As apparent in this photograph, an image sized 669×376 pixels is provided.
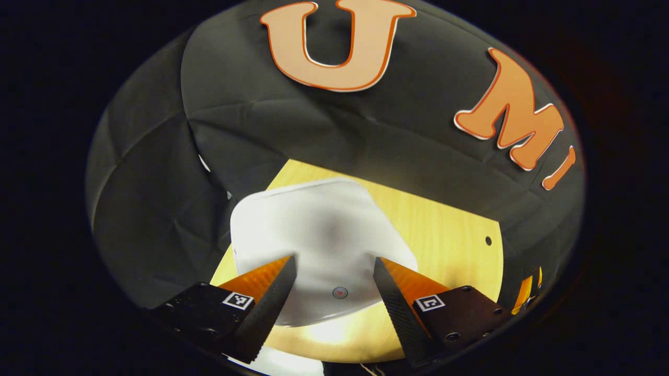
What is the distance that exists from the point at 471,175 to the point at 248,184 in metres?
0.945

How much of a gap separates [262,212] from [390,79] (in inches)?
14.26

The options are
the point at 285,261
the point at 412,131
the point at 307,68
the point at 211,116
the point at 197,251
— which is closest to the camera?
the point at 285,261

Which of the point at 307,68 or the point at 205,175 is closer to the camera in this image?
the point at 307,68

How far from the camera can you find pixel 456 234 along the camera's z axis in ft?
1.760

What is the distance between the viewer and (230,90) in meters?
0.337

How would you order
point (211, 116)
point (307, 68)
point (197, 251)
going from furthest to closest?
point (197, 251), point (211, 116), point (307, 68)

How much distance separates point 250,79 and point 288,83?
117 millimetres

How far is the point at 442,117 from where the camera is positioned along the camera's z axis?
0.285 metres

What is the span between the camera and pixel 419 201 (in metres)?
0.619

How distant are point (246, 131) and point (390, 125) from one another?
0.468 meters

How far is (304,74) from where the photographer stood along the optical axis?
304 millimetres

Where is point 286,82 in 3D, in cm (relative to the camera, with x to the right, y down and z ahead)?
(-12.0, -31.7, 33.6)

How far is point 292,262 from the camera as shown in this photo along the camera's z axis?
14.8 cm

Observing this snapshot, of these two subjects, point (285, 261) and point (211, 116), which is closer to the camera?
point (285, 261)

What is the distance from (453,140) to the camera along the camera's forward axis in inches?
12.89

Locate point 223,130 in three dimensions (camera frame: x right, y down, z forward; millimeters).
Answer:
(-398, -246, 478)

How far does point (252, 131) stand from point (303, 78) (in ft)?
0.955

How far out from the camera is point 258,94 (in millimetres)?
367

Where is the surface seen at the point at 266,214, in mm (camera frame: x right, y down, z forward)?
(-86, 37, 204)

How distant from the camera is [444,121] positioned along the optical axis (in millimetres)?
293

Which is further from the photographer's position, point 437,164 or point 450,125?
point 437,164

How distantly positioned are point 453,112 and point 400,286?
1.282 ft
